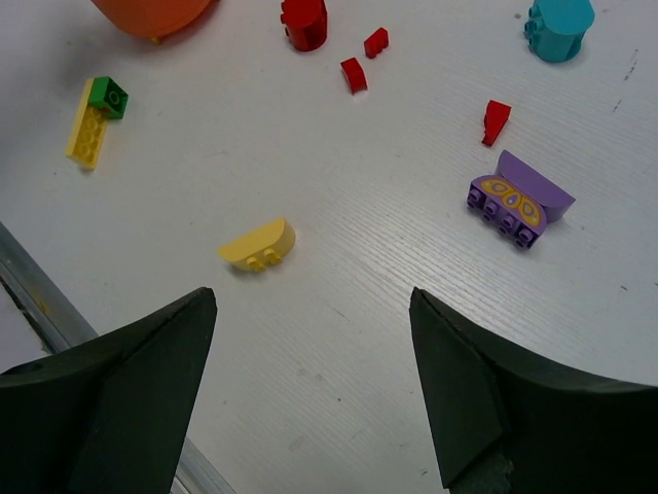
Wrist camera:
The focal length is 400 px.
Query: What is the real-world size of the curved yellow brick at (263, 246) at its longest? (in m) Answer in a sentence.
Result: A ruler laid along the curved yellow brick at (263, 246) would read about 0.058 m.
Query: Does the curved yellow brick at (263, 246) measure less than 0.053 m from side to side?
Result: Yes.
Query: Which is nearer to us in this shot, the curved yellow brick at (263, 246) or the green brick at (108, 97)? Answer in a sentence.
Result: The curved yellow brick at (263, 246) and the green brick at (108, 97) differ in depth, and the closer of them is the curved yellow brick.
